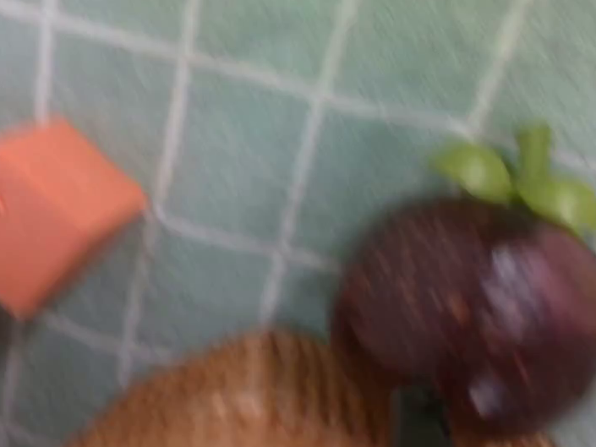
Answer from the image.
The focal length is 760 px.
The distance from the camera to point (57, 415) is 27 cm.
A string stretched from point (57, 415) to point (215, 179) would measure 11 cm.
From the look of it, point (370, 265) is 16 cm from the camera.
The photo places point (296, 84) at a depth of 21 cm.
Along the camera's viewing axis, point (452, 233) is 16 cm out.
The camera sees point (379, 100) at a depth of 20 cm.
